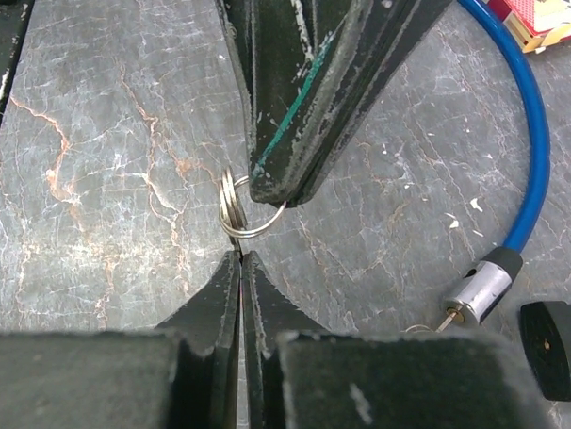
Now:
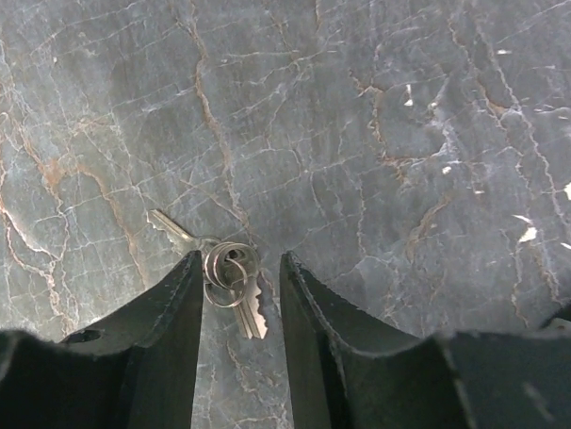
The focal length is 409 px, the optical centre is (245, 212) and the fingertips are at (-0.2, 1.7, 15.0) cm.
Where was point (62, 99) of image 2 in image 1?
[194, 129]
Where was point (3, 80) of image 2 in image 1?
[160, 116]
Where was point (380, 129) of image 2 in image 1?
[370, 163]
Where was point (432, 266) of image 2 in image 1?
[403, 236]
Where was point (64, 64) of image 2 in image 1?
[197, 113]
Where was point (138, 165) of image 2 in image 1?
[234, 167]
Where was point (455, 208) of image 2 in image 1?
[413, 206]
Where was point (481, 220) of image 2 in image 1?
[428, 214]
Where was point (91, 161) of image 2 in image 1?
[207, 162]
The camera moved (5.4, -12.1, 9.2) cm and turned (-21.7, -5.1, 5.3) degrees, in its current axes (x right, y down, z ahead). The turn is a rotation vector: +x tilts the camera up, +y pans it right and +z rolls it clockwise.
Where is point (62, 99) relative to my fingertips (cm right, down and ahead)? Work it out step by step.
Same point in image 1: (194, 129)
Lens distortion: small
Corrected for the turn = (194, 129) rotated by (21.7, 5.1, -5.3) degrees = (209, -49)
Shift in y = -49 - 99 = -148 px
Pixels from centre = -49 - 212 = -261 px
Depth = (focal length * move down - pixels from centre * move ahead) / shift = (409 * (-12.1) - (-261) * 9.2) / (-148) = (-4948.9 - (-2401.2)) / (-148) = -2547.7 / (-148) = 17.2 cm
Right of the camera = (x - centre x) * depth / focal length = (62 - 245) * 17.2 / 409 = -7.7 cm
Down from the camera = (y - centre y) * depth / focal length = (99 - 212) * 17.2 / 409 = -4.8 cm
From the fingertips = (right, down, depth) - fingertips = (-7.7, -4.8, 17.2) - (-0.2, 1.7, 15.0) = (-7.5, -6.5, 2.2) cm
Would closing now pinch that exact spot? no
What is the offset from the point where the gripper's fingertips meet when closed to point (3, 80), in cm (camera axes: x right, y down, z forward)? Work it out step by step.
Same point in image 1: (160, 116)
Lens distortion: small
Corrected for the turn = (160, 116) rotated by (21.7, 5.1, -5.3) degrees = (168, -61)
Shift in x = 168 - 3 = 165 px
Pixels from centre = 168 - 245 = -77 px
Depth = (focal length * move right - pixels from centre * move ahead) / shift = (409 * 5.4 - (-77) * 9.2) / 165 = (2208.6 - (-708.4)) / 165 = 2917 / 165 = 17.7 cm
Right of the camera: about -10.6 cm
Down from the camera: about -5.8 cm
From the fingertips = (right, down, depth) - fingertips = (-10.6, -5.8, 17.7) - (-0.2, 1.7, 15.0) = (-10.4, -7.5, 2.7) cm
Would closing now pinch that exact spot? no
